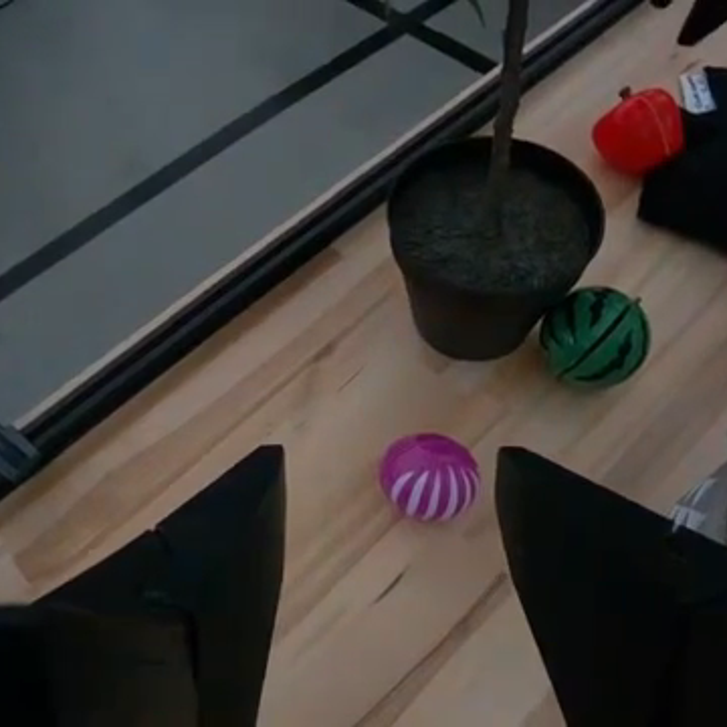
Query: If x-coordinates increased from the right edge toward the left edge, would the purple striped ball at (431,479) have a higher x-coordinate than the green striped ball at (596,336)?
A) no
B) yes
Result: B
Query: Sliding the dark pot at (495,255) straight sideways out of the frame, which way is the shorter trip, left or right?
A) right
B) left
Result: A
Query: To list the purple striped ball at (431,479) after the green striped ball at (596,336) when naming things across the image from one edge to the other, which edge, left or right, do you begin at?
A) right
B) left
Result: A
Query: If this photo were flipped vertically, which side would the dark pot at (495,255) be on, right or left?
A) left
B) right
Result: B
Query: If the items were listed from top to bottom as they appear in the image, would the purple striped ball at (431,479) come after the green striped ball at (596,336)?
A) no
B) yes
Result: B
